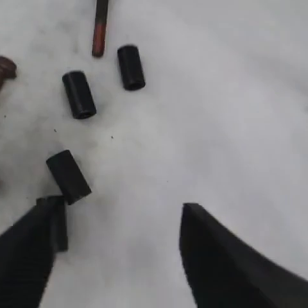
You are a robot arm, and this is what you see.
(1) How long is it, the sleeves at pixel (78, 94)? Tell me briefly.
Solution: Probably 3.5 cm.
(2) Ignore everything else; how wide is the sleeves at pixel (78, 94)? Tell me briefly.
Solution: I'd say 1.7 cm.
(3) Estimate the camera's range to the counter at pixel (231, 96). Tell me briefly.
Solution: 28.2 cm from the camera.
